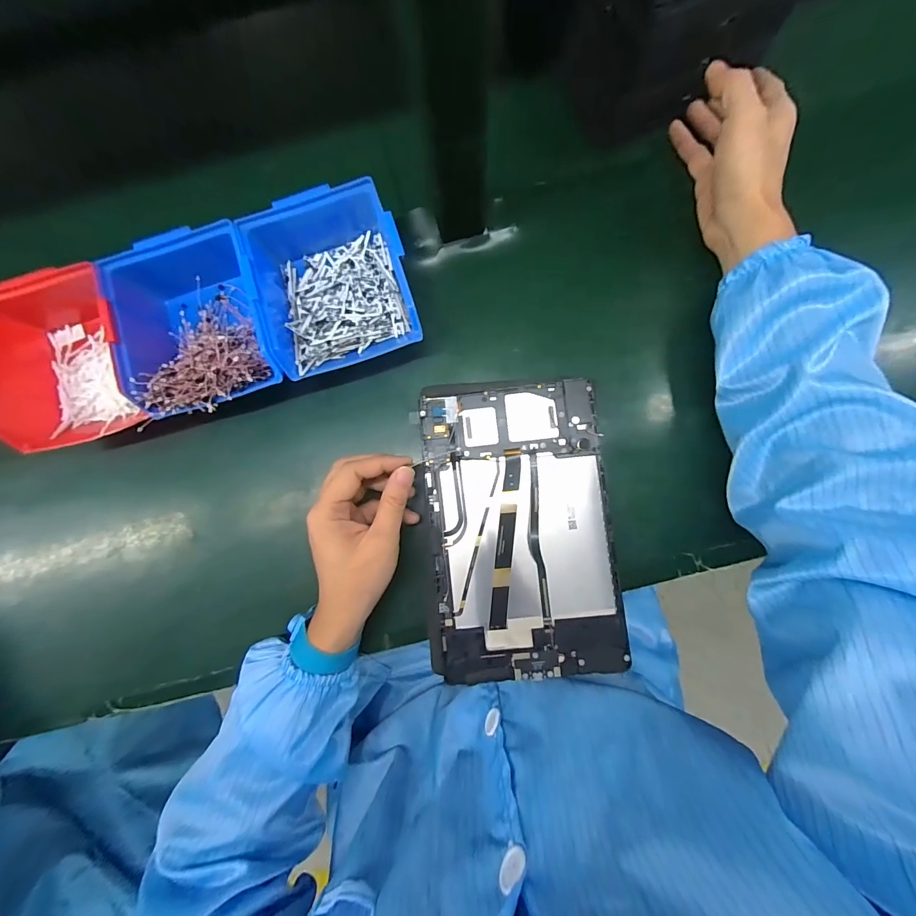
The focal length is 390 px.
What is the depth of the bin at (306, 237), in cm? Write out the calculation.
Endpoints: (305, 190), (356, 364)
Real size ~ 16.0 cm
Size in the image = sqrt((356 - 305)**2 + (364 - 190)**2) = 181 px
Depth = focal length * real size / size in the image = 390 * 16.0 / 181 = 34.5 cm
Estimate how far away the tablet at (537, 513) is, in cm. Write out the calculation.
Endpoints: (508, 383), (531, 679)
Real size ~ 25.1 cm
Size in the image = sqrt((531 - 508)**2 + (679 - 383)**2) = 297 px
Depth = focal length * real size / size in the image = 390 * 25.1 / 297 = 33.0 cm
